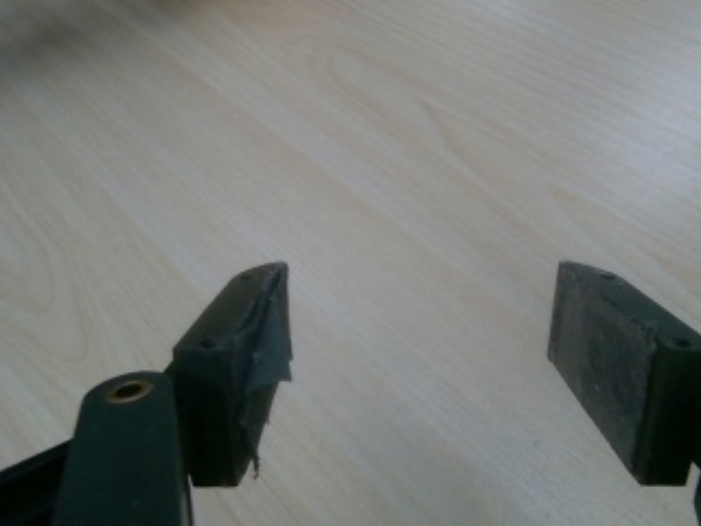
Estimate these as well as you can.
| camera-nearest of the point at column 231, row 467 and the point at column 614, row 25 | point at column 231, row 467 |
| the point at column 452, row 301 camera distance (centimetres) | 19.3 |
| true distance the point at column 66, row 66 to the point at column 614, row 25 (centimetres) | 34.0 |
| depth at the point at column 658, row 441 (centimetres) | 7.0 |
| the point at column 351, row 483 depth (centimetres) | 16.0 |
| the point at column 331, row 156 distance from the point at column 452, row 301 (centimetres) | 9.9 |
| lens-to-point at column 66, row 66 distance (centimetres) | 29.8 |
